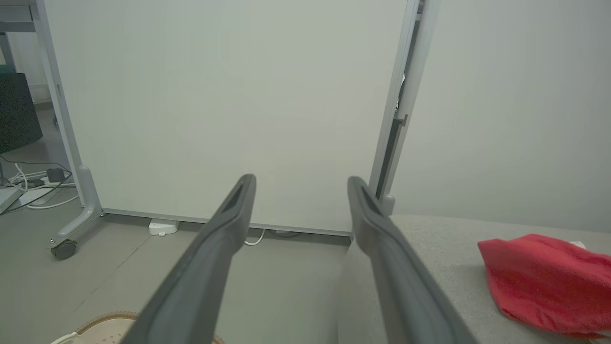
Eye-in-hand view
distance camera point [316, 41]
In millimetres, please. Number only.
600
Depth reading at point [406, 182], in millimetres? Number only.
744
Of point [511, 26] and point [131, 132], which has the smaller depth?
point [511, 26]
